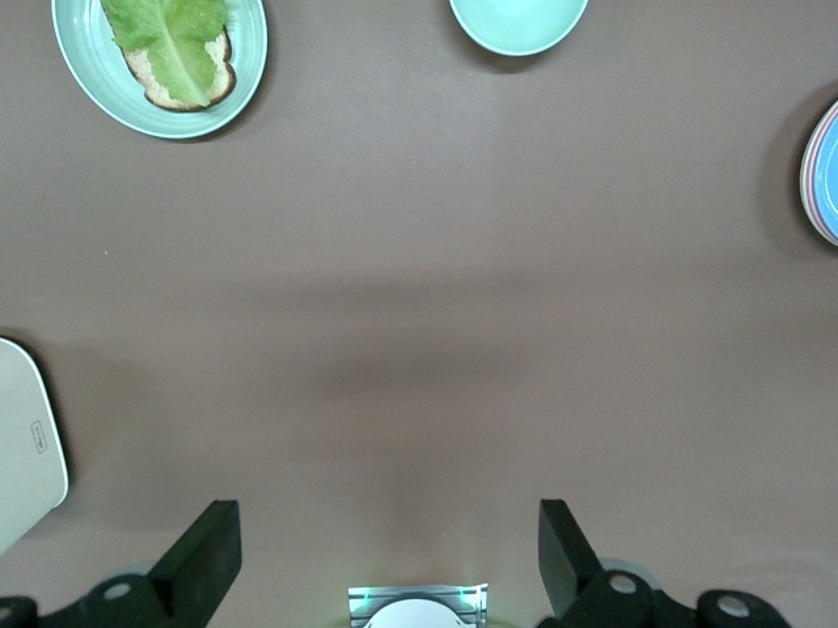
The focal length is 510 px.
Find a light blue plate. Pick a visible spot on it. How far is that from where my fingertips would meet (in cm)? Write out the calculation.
Where the fingertips would meet: pixel (391, 511), depth ≈ 16.4 cm
Light blue plate: pixel (511, 26), depth ≈ 50.1 cm
Forward = object depth − fingertip depth = 50.1 − 16.4 = 33.7 cm
Right of the fingertips ≈ 9.8 cm
Down from the fingertips ≈ -35.4 cm
Distance = √(forward² + right² + down²) = √(33.7² + 9.8² + (-35.4)²) = 49.8 cm
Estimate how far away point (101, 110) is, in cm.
52.2
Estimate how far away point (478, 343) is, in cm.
60.2
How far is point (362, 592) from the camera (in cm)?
70.1
